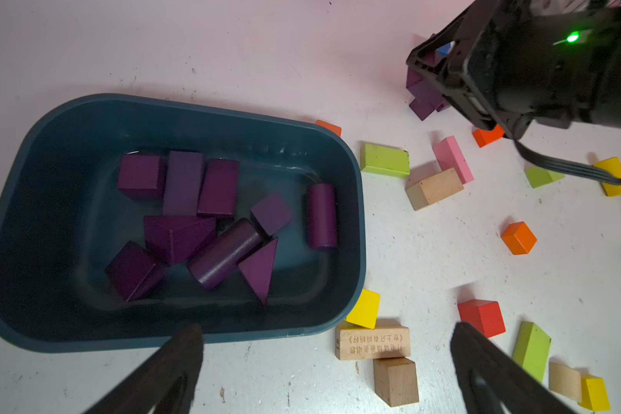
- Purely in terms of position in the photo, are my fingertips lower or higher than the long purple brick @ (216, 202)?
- Lower.
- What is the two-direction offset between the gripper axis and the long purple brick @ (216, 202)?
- 9.9cm to the left, 2.5cm down.
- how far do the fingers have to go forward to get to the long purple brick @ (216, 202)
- 14.2cm.
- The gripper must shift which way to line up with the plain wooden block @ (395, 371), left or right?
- Right.
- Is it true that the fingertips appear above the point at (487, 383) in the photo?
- Yes.
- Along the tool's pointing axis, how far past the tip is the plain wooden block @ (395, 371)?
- 7.5cm.
